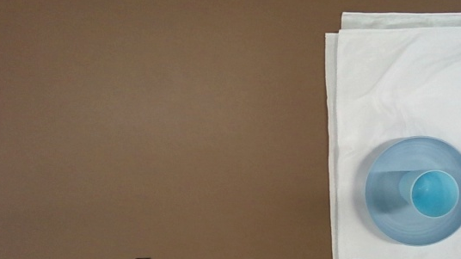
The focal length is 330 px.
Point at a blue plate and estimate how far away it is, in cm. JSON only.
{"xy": [396, 218], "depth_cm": 60.5}
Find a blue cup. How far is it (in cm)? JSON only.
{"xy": [430, 190], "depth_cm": 56.5}
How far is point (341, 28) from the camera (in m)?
0.592
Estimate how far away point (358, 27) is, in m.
0.592
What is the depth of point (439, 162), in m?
0.596
